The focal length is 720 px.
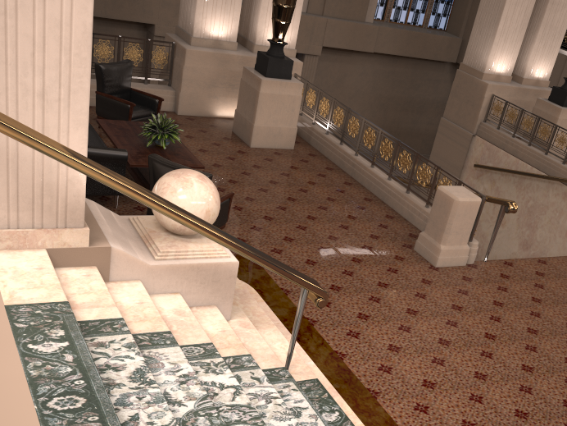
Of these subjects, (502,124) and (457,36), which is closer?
(502,124)

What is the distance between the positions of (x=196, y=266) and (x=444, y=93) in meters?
18.9

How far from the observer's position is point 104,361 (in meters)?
3.92

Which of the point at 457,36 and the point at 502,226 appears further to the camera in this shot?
the point at 457,36

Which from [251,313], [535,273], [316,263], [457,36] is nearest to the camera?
[251,313]

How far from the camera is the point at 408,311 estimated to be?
271 inches

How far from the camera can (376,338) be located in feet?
20.7

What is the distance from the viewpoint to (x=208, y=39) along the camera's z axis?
11.5 metres

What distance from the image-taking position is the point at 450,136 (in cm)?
1468

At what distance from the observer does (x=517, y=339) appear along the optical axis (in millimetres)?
6759

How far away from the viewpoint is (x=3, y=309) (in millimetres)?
3968

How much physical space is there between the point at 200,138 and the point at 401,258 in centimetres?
389

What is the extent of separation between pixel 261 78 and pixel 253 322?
527 cm

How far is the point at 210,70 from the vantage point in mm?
11391

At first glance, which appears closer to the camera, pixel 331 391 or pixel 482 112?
pixel 331 391

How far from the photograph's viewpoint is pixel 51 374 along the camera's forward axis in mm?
3514

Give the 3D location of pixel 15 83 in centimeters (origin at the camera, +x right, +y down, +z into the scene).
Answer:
(-148, -70, 427)

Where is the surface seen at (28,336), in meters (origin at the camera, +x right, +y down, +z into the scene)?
(-1.32, 0.64, 3.78)

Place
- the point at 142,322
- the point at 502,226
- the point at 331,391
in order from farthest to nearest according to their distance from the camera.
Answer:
the point at 502,226, the point at 331,391, the point at 142,322

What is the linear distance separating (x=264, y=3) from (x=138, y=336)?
821 cm

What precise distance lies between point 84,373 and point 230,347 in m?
1.51

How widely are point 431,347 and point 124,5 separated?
13.1 m

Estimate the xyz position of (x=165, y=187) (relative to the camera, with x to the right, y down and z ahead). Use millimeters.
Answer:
(-828, -169, 5269)
